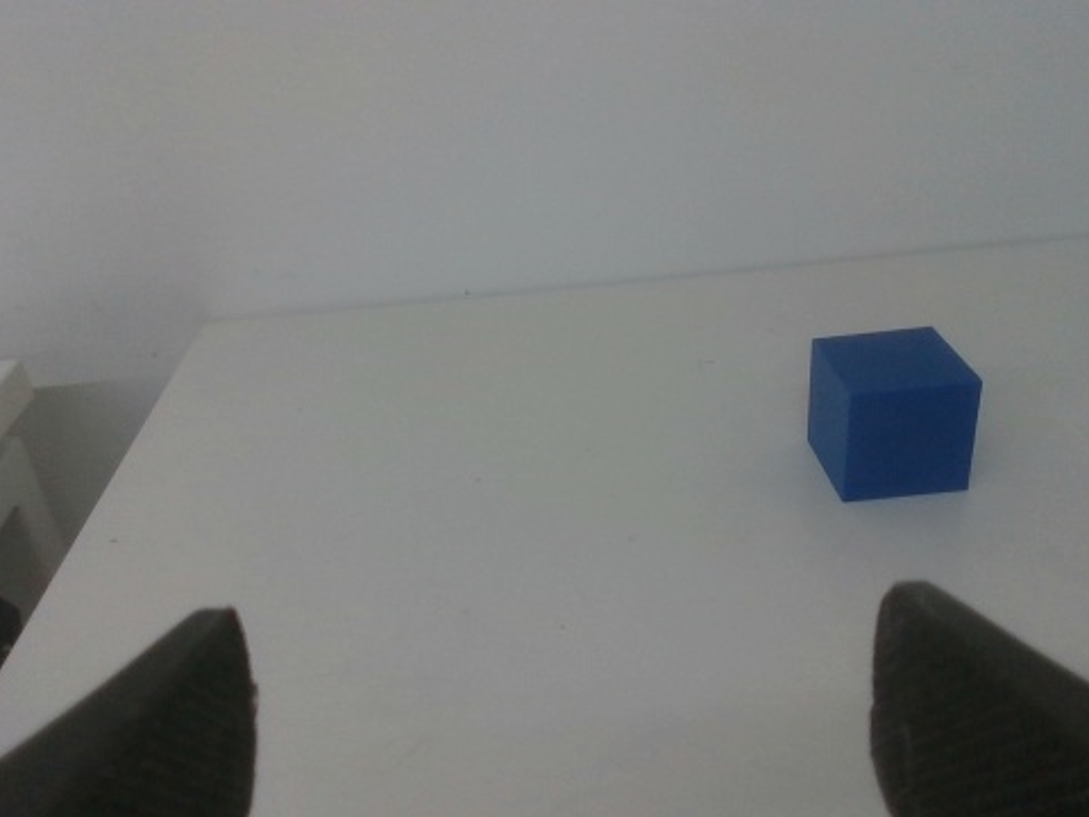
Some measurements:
Q1. Hey, how wide's the blue cube? I need it in mm.
A1. 67

